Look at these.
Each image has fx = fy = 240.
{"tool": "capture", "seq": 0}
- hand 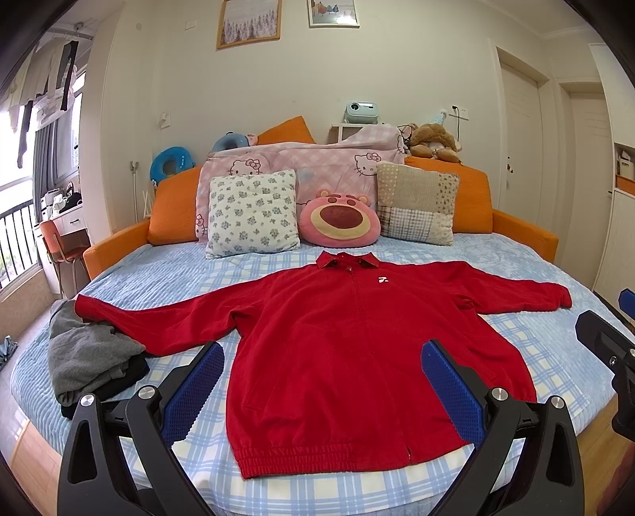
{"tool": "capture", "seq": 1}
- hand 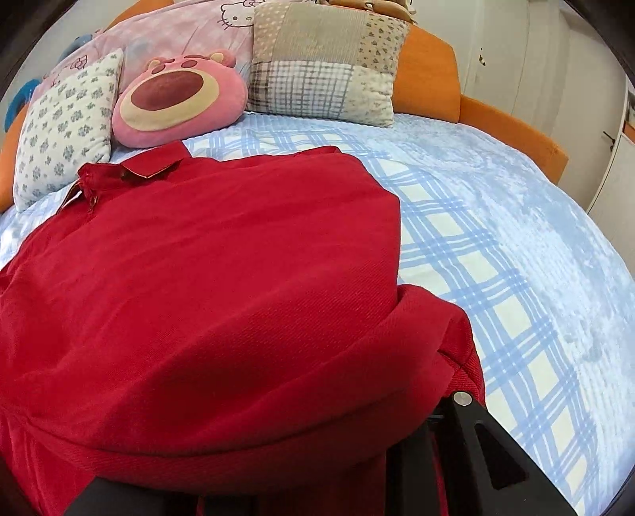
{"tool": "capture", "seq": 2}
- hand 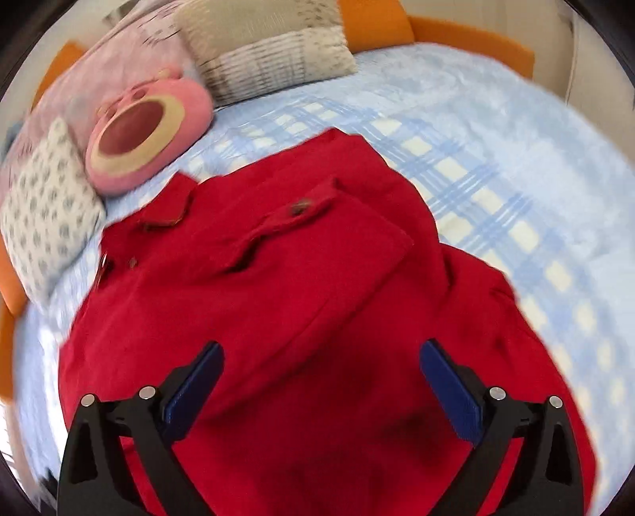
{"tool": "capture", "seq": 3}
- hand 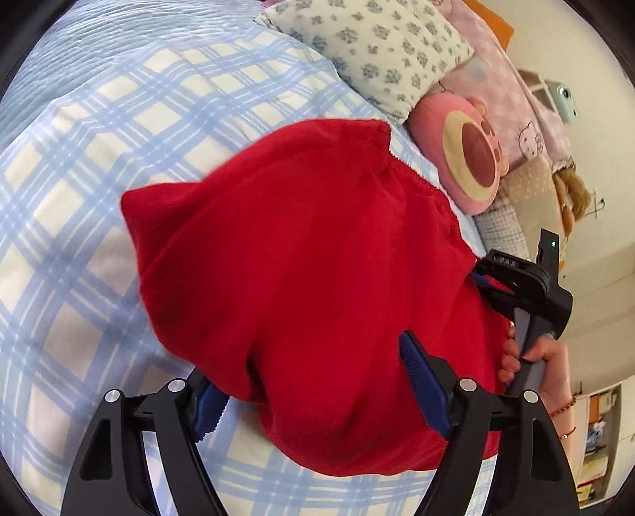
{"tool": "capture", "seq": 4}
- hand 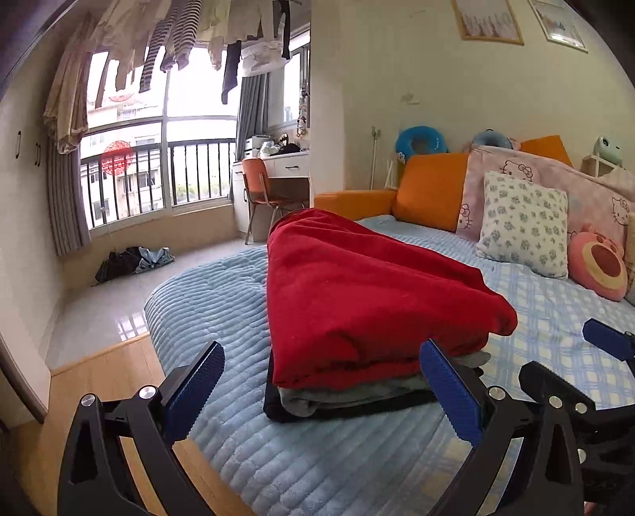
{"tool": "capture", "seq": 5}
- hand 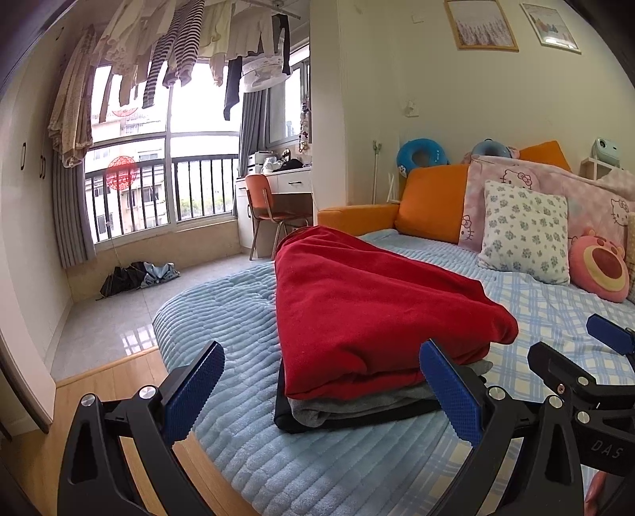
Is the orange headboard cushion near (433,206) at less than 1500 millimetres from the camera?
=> yes
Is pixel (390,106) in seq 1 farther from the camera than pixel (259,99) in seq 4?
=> no
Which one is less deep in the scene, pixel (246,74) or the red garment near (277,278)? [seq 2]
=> red garment near (277,278)
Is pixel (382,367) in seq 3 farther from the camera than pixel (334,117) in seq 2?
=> no
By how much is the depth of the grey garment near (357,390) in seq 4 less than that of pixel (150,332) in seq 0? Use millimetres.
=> 273
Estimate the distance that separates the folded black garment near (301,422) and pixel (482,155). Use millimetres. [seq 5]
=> 1401
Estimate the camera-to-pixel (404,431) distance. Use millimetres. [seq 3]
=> 86
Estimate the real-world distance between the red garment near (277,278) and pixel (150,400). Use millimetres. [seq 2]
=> 114
